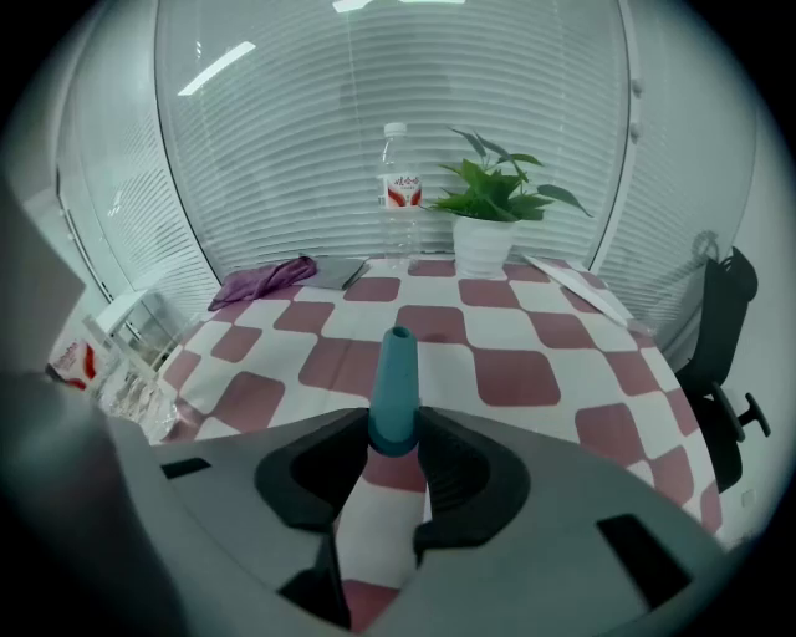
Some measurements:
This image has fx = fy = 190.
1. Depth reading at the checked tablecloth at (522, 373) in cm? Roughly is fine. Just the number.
16
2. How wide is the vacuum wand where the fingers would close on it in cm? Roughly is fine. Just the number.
not visible
